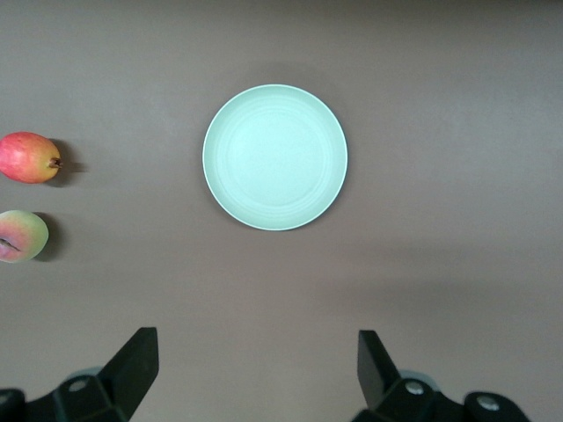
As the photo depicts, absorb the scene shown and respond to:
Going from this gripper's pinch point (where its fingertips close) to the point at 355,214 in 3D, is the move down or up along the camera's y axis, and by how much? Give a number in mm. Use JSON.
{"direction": "up", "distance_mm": 56}

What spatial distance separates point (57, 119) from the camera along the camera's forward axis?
55.4cm

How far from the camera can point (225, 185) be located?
1.808 feet

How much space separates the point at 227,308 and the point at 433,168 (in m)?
0.42

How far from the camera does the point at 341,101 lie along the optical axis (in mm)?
542

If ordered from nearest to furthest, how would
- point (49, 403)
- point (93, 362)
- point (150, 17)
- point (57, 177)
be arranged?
point (49, 403)
point (150, 17)
point (57, 177)
point (93, 362)

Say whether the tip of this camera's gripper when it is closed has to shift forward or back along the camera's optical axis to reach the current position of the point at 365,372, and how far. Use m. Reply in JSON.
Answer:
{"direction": "back", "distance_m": 0.030}

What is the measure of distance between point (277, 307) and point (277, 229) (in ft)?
0.46

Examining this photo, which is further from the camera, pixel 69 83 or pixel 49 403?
pixel 69 83

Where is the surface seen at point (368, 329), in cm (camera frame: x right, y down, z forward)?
(14.6, 20.2, 58.7)

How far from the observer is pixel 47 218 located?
22.67 inches

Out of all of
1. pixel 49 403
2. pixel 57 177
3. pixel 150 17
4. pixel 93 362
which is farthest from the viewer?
pixel 93 362

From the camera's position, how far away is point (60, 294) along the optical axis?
0.59m

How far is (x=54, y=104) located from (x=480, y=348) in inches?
32.69

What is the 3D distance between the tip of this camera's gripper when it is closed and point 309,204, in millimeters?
400

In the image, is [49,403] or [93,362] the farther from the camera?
[93,362]

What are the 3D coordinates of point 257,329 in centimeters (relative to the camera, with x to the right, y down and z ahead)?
(-4.6, 20.3, 59.1)

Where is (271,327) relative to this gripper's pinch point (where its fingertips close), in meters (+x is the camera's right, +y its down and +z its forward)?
(-0.011, 0.140, 0.426)

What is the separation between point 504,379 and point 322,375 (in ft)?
1.05

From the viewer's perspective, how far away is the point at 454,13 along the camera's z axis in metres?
0.52

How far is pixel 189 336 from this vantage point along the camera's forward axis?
0.60 metres

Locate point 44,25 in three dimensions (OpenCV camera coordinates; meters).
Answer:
(-0.379, -0.297, 0.535)

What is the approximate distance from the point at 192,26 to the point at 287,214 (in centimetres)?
33.3

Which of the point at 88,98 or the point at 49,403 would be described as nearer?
the point at 49,403

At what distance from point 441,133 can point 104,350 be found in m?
0.69

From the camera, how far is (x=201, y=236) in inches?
22.59

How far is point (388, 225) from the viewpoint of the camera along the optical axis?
0.56 m
